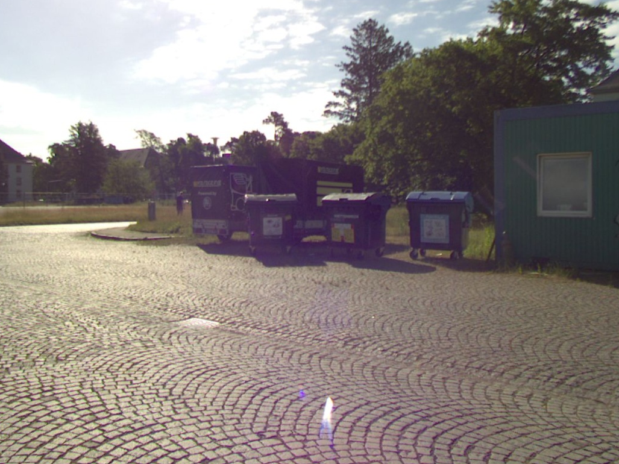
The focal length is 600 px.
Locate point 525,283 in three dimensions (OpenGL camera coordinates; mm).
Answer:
(3508, -803, -10508)

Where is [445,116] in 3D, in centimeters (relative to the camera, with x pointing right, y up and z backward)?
(701, 596, -3235)

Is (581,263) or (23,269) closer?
(581,263)

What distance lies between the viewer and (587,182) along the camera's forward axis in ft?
38.1

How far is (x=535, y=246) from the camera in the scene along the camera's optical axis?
39.6 feet

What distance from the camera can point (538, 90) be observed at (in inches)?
1369

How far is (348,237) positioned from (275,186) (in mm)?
3903

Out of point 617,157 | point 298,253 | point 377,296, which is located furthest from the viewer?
point 298,253

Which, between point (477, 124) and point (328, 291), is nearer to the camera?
point (328, 291)

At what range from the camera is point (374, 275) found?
11594 mm

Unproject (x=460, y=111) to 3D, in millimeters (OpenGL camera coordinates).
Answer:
(7479, 5951, -31090)

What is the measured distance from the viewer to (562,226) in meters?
11.8

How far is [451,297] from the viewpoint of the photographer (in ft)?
30.0

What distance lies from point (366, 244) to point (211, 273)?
11.6ft

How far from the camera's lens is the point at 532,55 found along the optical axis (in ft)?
111

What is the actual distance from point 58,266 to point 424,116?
2296cm

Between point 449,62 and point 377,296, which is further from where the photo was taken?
point 449,62

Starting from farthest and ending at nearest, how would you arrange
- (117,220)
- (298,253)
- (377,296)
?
(117,220)
(298,253)
(377,296)

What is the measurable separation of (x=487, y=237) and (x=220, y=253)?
22.9 ft

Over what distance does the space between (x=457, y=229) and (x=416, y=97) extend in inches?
862

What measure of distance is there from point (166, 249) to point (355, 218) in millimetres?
6728

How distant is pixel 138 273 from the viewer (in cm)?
1191

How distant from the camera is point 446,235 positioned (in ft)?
43.0
